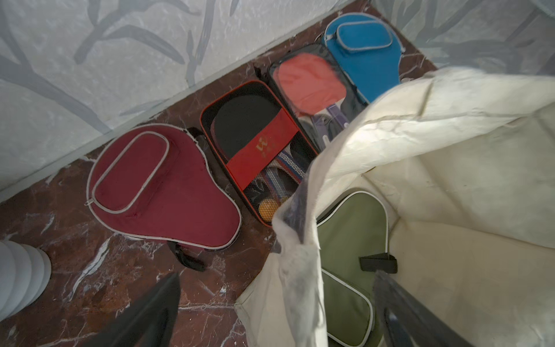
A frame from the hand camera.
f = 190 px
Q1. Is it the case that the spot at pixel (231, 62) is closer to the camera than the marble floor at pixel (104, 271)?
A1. No

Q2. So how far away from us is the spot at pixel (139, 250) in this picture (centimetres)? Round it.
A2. 35 centimetres

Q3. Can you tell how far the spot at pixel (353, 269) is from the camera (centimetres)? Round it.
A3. 35 centimetres

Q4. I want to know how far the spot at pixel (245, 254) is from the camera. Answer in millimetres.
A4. 363 millimetres

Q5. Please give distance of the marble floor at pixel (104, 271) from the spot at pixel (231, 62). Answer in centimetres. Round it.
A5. 49 centimetres

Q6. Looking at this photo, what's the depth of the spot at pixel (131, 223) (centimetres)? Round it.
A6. 33 centimetres

